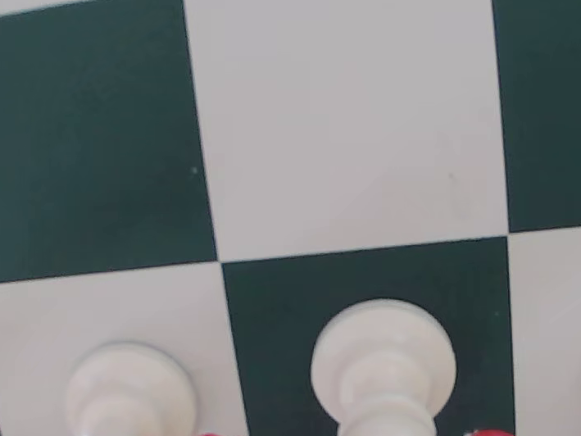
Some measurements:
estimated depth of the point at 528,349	0.129 m.
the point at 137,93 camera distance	0.123 m.
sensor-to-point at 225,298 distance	0.129 m.
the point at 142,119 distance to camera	0.123 m.
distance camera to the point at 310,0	0.118 m.
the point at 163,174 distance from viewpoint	0.125 m.
